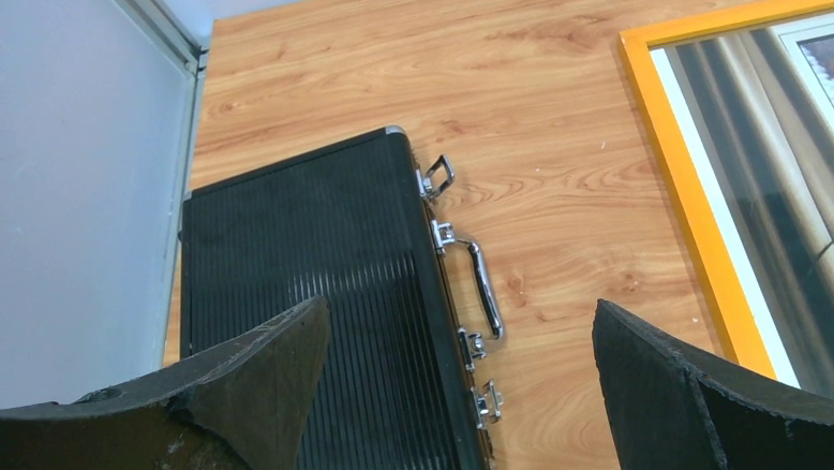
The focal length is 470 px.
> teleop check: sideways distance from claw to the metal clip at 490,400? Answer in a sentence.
Centering the tool tip on the metal clip at 490,400 calls for a sideways translation of 0.8 in to the right.
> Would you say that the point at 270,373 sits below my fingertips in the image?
Yes.
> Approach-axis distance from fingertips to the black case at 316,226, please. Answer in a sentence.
Depth-wise, along the approach, the black case at 316,226 lies in front of the fingers by 6.5 in.
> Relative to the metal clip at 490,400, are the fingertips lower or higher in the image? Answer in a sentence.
In the image, the fingertips appear higher than the metal clip at 490,400.
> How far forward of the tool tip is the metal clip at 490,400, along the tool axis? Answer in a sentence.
The fingertips would draw level with the metal clip at 490,400 after a forward move of 1.5 in.
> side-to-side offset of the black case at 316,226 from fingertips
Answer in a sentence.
The arm's lateral step to align the jaws with the black case at 316,226 is 4.5 in to the left.
